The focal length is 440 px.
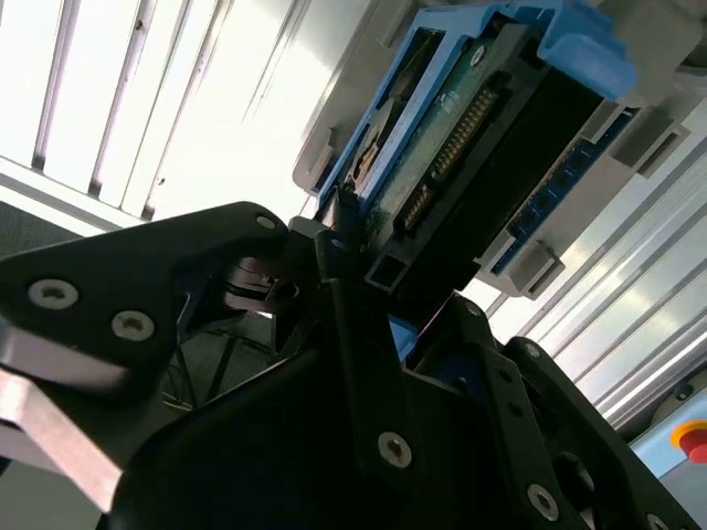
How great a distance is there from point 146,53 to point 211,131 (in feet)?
0.197

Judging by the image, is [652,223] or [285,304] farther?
[652,223]

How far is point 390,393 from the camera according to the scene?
0.244 feet

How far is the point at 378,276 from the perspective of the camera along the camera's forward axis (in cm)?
11.5

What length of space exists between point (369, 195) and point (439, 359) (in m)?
0.058

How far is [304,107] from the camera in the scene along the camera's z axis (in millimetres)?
290

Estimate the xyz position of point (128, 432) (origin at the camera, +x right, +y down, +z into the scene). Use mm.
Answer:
(-32, 24, 62)

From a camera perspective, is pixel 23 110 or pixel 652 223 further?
pixel 652 223

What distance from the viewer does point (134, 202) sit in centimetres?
32.5

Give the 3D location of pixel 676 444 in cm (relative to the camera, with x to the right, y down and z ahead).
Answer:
(29.2, 16.3, 38.9)

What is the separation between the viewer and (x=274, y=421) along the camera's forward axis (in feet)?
0.225

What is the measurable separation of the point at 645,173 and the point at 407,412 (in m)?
0.286

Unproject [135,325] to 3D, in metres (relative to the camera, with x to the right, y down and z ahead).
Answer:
(-0.033, 0.010, 0.068)

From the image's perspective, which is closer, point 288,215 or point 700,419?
point 288,215

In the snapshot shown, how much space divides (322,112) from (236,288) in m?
0.206

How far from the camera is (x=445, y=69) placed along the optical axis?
5.00 inches

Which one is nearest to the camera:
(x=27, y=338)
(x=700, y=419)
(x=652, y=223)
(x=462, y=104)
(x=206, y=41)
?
(x=27, y=338)

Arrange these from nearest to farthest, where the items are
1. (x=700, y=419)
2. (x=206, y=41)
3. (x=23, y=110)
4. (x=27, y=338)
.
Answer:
1. (x=27, y=338)
2. (x=206, y=41)
3. (x=23, y=110)
4. (x=700, y=419)

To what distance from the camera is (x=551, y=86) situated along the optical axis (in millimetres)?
92

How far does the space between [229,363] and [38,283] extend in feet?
4.772

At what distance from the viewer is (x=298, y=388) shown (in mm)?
76

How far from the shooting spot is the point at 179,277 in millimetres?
85

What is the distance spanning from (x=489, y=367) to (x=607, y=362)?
0.373 meters
